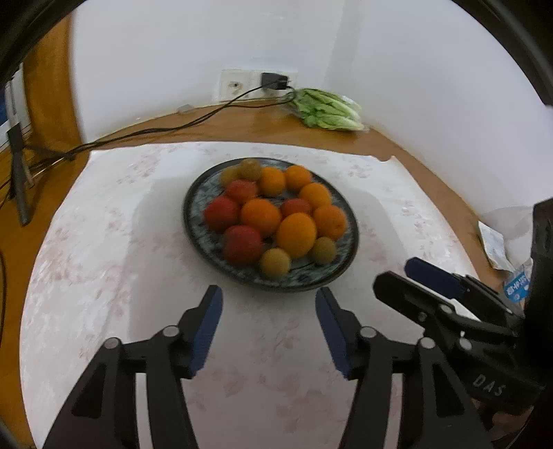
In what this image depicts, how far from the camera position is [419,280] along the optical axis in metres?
0.14

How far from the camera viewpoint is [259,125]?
15.07 inches

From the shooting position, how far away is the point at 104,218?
177mm

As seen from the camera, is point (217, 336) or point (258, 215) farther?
point (258, 215)

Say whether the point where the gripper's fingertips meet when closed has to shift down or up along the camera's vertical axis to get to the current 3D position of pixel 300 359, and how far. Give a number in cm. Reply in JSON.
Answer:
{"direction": "down", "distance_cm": 5.6}

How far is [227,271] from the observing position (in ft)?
0.51

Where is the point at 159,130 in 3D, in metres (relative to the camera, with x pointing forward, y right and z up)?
(0.316, -0.197, 0.193)

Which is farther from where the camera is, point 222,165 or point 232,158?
point 232,158

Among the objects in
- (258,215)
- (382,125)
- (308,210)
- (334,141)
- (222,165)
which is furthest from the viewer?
(382,125)

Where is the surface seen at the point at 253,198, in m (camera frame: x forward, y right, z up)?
(0.192, -0.013, 0.034)

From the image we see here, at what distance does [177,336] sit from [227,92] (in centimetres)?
53.8

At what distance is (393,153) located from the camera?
459 millimetres

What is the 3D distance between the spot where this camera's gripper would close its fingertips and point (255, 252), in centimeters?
3.3

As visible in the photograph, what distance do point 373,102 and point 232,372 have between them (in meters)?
0.75

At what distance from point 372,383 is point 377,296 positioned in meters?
0.07

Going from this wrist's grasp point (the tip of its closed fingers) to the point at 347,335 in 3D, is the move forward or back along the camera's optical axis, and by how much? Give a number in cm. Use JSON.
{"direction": "back", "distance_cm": 5.8}

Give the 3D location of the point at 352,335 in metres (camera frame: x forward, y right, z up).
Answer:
(0.073, 0.033, -0.039)

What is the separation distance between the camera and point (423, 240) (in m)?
0.24

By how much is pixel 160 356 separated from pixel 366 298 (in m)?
0.18

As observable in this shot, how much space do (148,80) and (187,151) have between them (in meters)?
0.23

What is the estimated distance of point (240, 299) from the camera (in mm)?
158

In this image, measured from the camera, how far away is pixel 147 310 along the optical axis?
13.6cm

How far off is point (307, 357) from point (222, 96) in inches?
21.32

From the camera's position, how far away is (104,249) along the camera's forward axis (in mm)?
157

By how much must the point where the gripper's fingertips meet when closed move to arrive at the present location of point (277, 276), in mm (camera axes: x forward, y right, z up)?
(28, 7, 4)

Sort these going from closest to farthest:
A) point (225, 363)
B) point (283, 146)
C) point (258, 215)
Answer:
point (225, 363) → point (258, 215) → point (283, 146)

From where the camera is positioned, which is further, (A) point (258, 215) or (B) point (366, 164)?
(B) point (366, 164)
